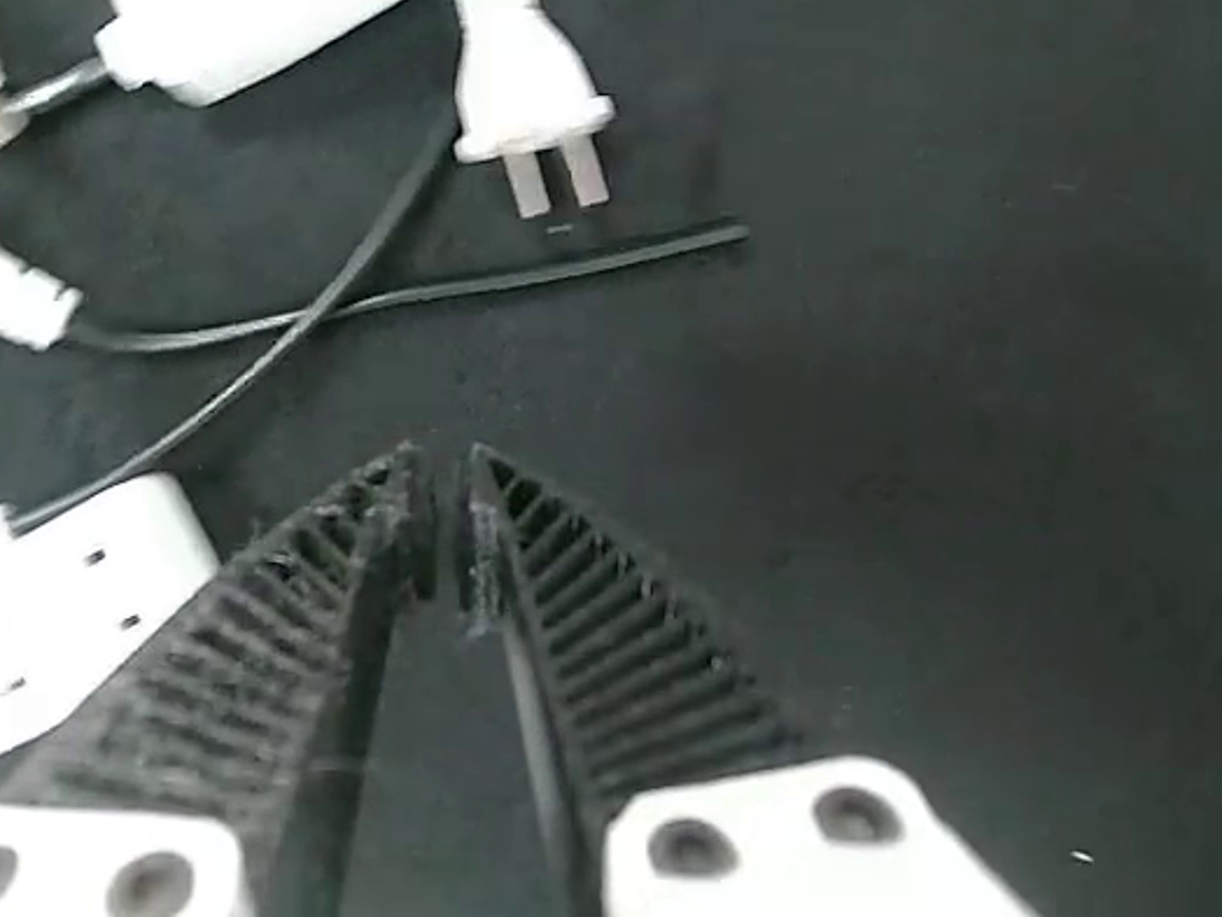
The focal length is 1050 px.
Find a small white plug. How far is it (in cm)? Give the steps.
Position in the image: (525, 94)
Opposite edges: (459, 80), (589, 74)
Span in pixels = √((589 - 459)² + (80 - 74)²) = 130 px
Physical span ≈ 2.4 cm
Depth = focal length × physical span / span in pixels = 1050 × 2.4 / 130 = 19.4 cm
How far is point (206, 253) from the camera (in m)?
0.201
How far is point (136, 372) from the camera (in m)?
0.198
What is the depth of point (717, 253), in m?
0.205
